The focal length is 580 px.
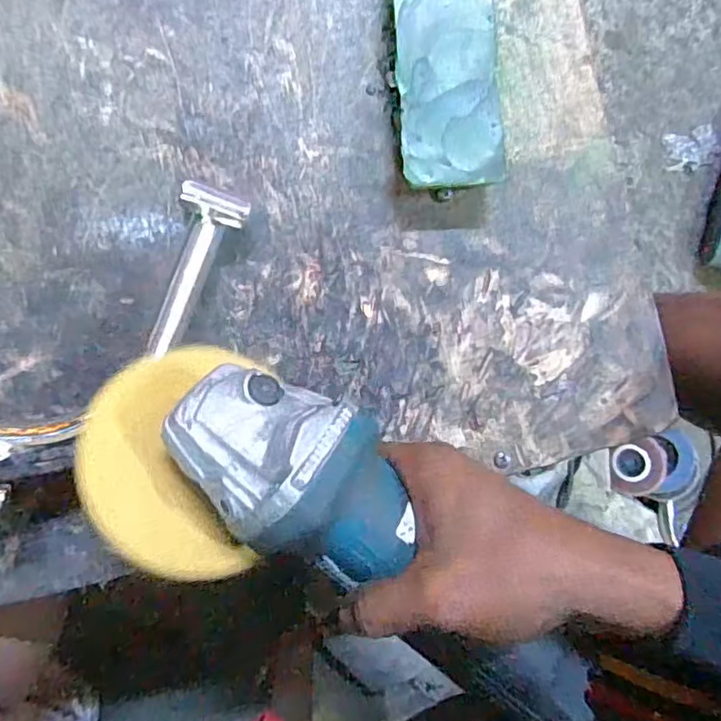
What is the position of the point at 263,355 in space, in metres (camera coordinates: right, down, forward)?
(-0.062, -0.004, 0.383)

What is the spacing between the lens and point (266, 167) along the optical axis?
1.225 ft

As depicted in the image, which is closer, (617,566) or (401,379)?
(617,566)

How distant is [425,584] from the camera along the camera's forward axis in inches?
10.06

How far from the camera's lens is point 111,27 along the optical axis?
1.206 ft

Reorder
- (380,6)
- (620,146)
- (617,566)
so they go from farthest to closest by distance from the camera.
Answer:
1. (620,146)
2. (380,6)
3. (617,566)

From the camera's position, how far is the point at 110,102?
369mm

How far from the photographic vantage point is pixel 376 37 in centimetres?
36.7

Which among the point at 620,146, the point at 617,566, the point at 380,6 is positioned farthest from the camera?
the point at 620,146

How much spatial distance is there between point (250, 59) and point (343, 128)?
0.074 metres

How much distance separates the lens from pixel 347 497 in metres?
0.270

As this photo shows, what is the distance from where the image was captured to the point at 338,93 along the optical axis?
1.213 ft

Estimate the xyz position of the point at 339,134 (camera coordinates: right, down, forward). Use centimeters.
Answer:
(-1.3, -14.9, 37.2)

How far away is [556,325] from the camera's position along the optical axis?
384 millimetres

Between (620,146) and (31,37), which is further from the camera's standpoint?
(620,146)

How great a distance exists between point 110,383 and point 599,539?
0.256 metres

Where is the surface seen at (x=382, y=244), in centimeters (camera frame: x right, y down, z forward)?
(1.5, -7.7, 37.8)

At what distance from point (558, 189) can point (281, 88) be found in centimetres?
19.6

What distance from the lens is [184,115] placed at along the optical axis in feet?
1.210

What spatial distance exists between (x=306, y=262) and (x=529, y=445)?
193 millimetres

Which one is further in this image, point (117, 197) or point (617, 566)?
point (117, 197)

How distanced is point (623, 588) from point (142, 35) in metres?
0.412

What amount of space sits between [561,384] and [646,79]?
658 mm
